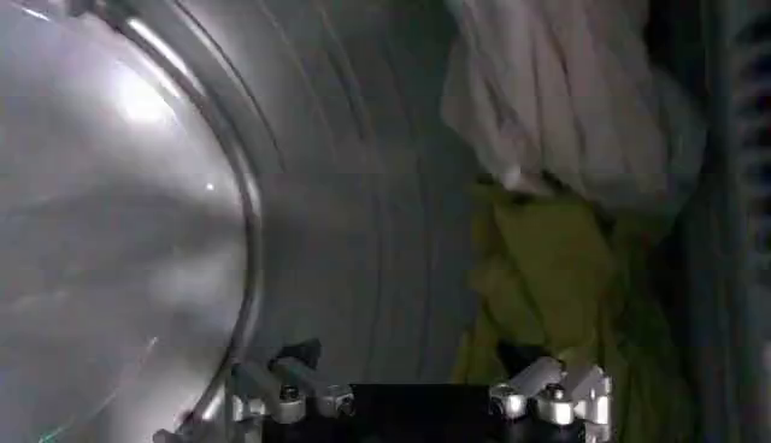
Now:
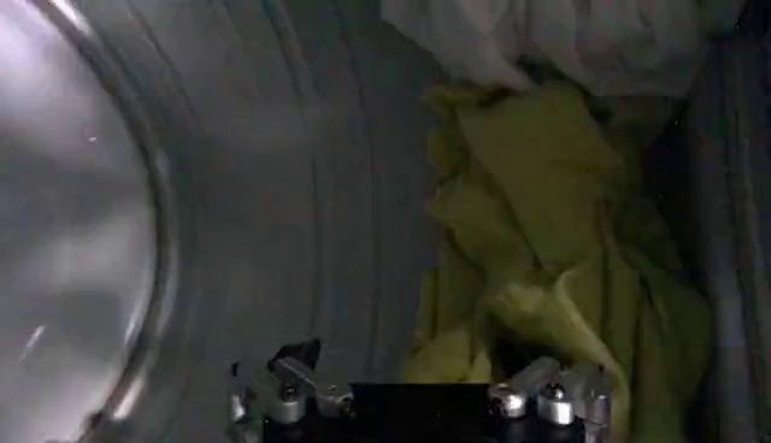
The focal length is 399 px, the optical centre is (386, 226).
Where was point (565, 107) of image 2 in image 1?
[577, 215]
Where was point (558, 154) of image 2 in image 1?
[569, 252]
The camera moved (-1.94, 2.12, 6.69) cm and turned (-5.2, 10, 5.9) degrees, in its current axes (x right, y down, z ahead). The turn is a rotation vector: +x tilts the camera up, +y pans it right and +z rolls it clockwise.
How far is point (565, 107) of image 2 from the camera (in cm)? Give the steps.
In image 1: (577, 215)
Lens distortion: small
Corrected for the turn = (577, 215) rotated by (5.2, -10, -5.9) degrees = (495, 165)
Parallax in x = 495 − 565 = -70 px
Pixels from centre = 495 − 386 = 109 px
Depth = (focal length × move right − pixels from centre × move ahead) / parallax = (399 × (-1.94) − 109 × 6.69) / (-70) = (-774.06 − 729.21) / (-70) = -1503.27 / (-70) = 21.5 cm
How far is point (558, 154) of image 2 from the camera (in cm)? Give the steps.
In image 1: (569, 252)
Lens distortion: small
Corrected for the turn = (569, 252) rotated by (5.2, -10, -5.9) degrees = (490, 201)
Parallax in x = 490 − 558 = -68 px
Pixels from centre = 490 − 386 = 104 px
Depth = (focal length × move right − pixels from centre × move ahead) / parallax = (399 × (-1.94) − 104 × 6.69) / (-68) = (-774.06 − 695.76) / (-68) = -1469.82 / (-68) = 21.6 cm
